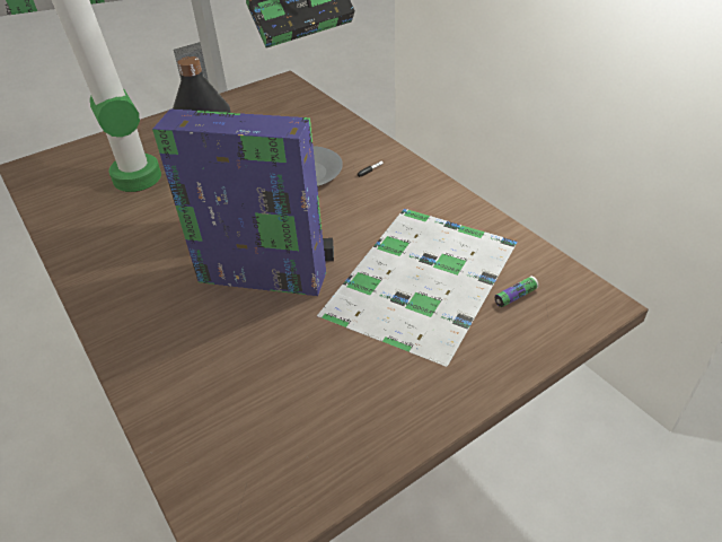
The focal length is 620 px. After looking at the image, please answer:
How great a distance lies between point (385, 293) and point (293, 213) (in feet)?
0.656

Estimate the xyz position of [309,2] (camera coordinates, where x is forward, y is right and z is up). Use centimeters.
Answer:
(111.5, -9.3, 48.4)

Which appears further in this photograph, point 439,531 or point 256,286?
point 439,531

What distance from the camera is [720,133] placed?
1058 mm

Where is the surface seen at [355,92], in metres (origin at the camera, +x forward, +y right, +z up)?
(2.807, -0.023, 0.814)

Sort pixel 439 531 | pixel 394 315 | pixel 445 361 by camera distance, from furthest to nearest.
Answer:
1. pixel 439 531
2. pixel 394 315
3. pixel 445 361

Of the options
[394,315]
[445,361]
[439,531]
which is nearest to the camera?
[445,361]

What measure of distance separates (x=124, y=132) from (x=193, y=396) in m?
0.542

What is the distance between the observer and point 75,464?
4.775 feet

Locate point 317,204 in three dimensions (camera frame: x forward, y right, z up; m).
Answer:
(0.890, -0.063, 0.095)

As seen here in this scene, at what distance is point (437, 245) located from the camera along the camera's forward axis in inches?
40.54

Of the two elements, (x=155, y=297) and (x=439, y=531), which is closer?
(x=155, y=297)

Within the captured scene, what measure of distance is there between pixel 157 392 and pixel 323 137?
681 millimetres

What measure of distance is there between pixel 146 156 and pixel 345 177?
1.297 ft

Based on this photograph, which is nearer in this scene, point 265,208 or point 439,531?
point 265,208

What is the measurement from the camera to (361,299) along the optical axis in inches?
37.11

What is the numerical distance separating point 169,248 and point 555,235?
919mm

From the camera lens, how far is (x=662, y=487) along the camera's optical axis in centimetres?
135.6

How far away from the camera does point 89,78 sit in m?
1.043

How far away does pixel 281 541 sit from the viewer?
674 millimetres

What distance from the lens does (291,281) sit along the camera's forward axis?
3.088ft

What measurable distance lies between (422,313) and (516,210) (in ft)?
2.517

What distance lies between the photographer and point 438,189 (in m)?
1.149
